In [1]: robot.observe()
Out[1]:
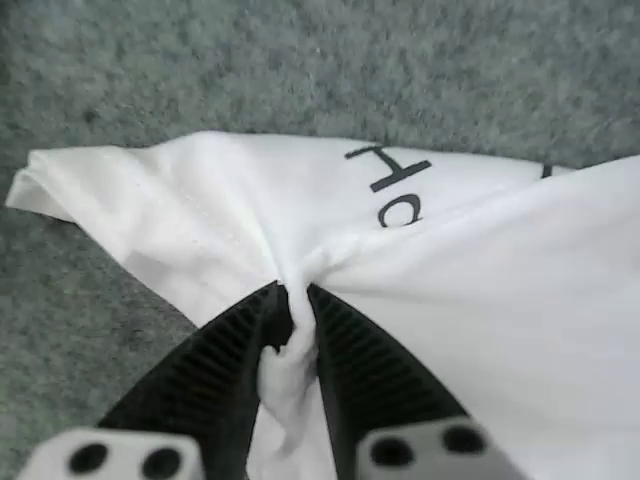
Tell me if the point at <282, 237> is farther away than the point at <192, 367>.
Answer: yes
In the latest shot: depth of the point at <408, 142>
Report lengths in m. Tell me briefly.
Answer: Roughly 0.146 m.
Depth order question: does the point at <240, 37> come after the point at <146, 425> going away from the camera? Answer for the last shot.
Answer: yes
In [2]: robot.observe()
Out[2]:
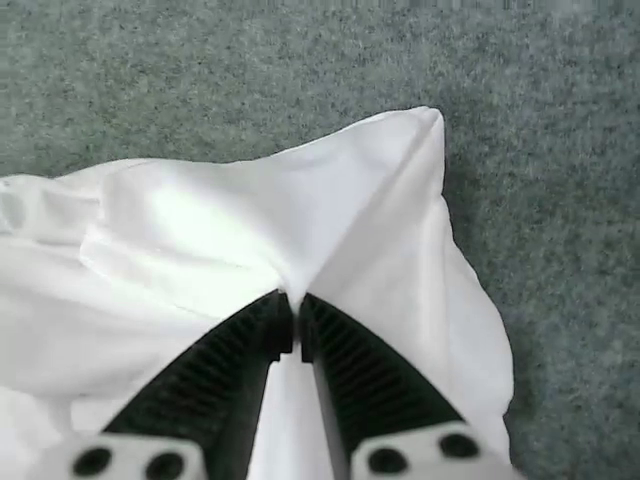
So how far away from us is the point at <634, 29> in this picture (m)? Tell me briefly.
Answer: Maybe 0.186 m.
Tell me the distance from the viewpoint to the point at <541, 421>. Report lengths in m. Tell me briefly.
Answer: About 0.198 m.
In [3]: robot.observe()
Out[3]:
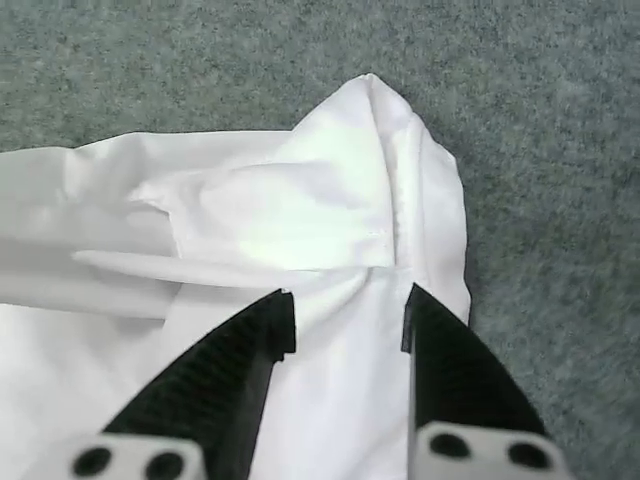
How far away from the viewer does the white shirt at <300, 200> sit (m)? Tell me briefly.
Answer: It's about 0.233 m away.
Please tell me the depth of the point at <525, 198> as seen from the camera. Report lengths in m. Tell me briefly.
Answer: Around 0.240 m.
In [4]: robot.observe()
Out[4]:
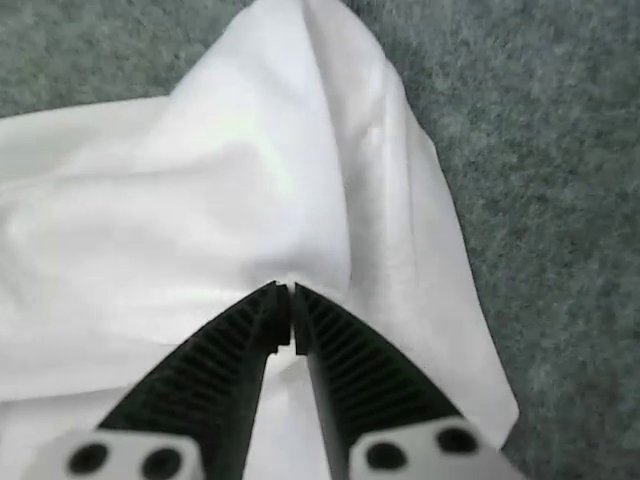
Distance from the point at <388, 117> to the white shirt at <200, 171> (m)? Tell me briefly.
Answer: Approximately 0.058 m.
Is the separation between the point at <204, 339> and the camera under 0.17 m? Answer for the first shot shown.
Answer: yes
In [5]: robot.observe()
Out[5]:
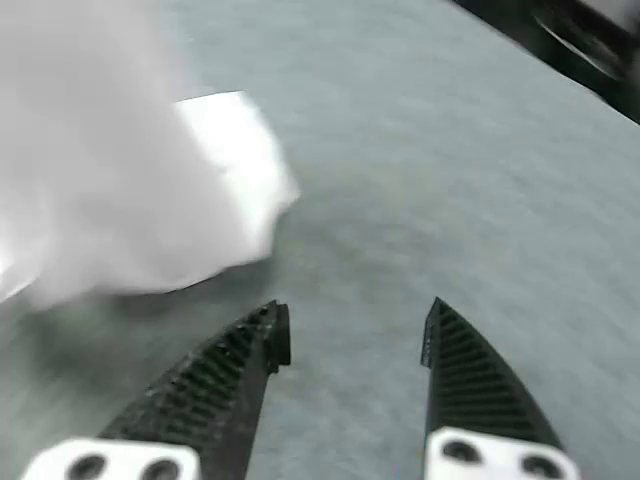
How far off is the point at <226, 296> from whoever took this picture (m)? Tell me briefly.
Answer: The point at <226, 296> sits about 0.318 m away.
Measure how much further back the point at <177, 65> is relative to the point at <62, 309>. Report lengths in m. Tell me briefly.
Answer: Roughly 0.062 m farther from the camera.
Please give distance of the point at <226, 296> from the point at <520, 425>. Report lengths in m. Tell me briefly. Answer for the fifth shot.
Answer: Somewhere around 0.255 m.
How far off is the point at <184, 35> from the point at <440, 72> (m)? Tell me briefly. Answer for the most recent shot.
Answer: They're about 0.217 m apart.
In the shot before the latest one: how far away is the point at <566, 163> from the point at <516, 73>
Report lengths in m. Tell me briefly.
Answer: ~0.032 m
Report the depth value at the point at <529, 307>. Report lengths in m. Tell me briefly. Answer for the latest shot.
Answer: The camera is 0.338 m from the point at <529, 307>.
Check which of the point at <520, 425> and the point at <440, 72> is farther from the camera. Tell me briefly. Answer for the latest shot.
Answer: Farther: the point at <440, 72>
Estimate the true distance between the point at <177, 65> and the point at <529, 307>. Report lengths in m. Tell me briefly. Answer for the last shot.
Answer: 0.331 m or so.
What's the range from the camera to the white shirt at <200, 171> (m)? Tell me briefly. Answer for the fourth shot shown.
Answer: Somewhere near 0.137 m.
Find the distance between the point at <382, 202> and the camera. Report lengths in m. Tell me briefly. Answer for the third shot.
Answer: 0.223 m.
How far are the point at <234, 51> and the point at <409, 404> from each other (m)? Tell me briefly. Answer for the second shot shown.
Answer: I get 0.182 m.
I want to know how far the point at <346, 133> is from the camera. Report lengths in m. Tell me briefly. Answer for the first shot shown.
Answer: About 0.147 m.
